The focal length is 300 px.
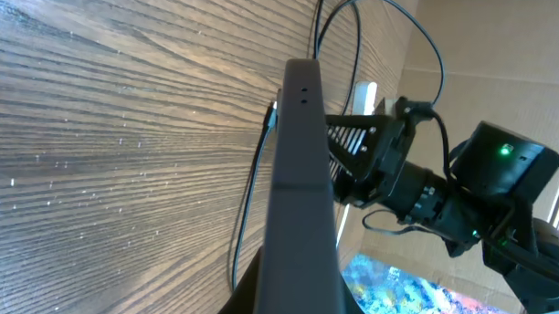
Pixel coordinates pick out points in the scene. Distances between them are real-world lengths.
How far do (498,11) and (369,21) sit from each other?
1.630 ft

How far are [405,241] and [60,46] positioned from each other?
0.972 m

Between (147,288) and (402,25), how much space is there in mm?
789

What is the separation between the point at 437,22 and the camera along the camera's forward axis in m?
0.829

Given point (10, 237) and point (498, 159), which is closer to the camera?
point (10, 237)

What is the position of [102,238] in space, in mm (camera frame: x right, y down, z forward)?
(-109, 50, 182)

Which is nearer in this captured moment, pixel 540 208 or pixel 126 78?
pixel 126 78

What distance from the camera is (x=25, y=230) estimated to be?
145 mm

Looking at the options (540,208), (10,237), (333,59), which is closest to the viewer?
(10,237)

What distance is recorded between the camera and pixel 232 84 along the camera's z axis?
25.1 cm

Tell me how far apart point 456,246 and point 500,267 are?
0.147 ft

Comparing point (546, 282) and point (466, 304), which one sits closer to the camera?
point (546, 282)

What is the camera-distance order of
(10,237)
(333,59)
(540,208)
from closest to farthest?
1. (10,237)
2. (333,59)
3. (540,208)

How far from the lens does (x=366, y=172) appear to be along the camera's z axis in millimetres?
261

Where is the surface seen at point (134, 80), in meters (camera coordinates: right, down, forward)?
(-0.086, -0.045, 0.176)

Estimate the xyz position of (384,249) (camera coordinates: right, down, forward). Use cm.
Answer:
(33.7, 29.8, 95.1)

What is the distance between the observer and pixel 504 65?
75.8cm

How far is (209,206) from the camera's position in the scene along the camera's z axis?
263 mm

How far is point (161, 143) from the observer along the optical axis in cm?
20.2

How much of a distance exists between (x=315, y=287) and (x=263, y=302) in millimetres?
10

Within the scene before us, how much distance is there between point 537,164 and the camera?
0.264 meters

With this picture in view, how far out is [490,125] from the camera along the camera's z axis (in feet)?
0.915

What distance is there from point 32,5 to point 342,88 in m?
0.406
